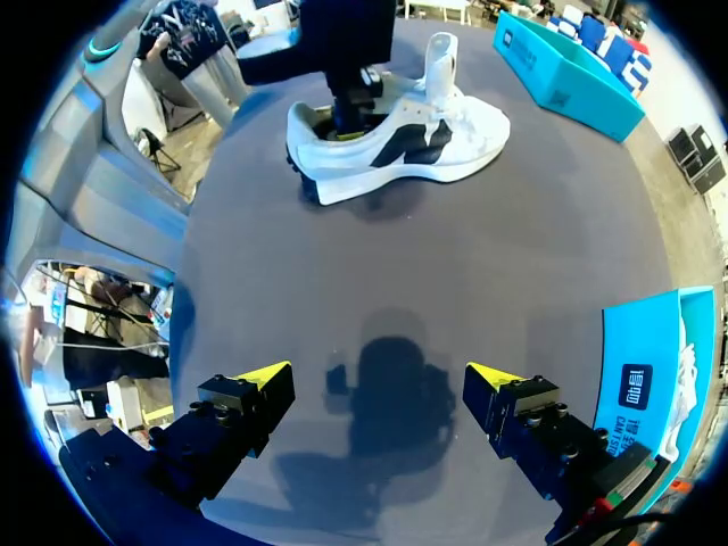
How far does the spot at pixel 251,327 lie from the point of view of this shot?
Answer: Approx. 25.5 cm.
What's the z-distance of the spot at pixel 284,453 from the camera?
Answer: Approx. 21.8 cm.
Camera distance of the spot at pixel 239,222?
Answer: Approx. 28.8 cm.
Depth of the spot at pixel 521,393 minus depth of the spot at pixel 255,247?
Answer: Approx. -21.0 cm.
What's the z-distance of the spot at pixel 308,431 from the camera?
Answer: Approx. 22.4 cm.
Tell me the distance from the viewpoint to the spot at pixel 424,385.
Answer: Approx. 23.0 cm.
